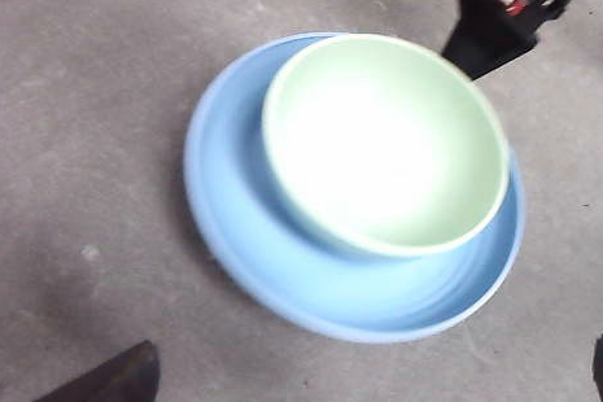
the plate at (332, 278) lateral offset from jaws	left by 3 centimetres
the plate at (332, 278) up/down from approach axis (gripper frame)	down by 8 centimetres
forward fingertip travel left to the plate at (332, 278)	19 centimetres
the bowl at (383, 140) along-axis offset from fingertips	26 centimetres
